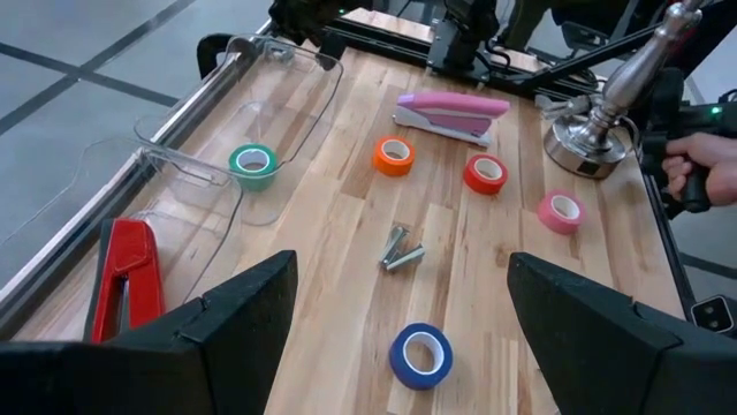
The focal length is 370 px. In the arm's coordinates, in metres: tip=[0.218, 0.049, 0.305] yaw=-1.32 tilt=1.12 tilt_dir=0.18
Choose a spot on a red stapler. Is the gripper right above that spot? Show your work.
Red stapler: pixel (127, 304)
Going straight down, the gripper lands: below the image
Error right in the image ~ -0.201 m
Error up in the image ~ 0.109 m
Image right, in the arm's axes = (cos(yaw), sin(yaw)) = (cos(-1.32), sin(-1.32)) = (0.248, -0.969)
Image up, in the arm's axes = (-sin(yaw), cos(yaw)) = (0.969, 0.248)
Move = error right * image right + error up * image up = -0.201 * (0.248, -0.969) + 0.109 * (0.969, 0.248) = (0.056, 0.222) m
New position = tip + move = (0.218, 0.049) + (0.056, 0.222) = (0.274, 0.271) m
Length of the move = sqrt(0.056**2 + 0.222**2) = 0.229 m
Lined up (within 0.02 m)? 0.229 >= 0.02, so no
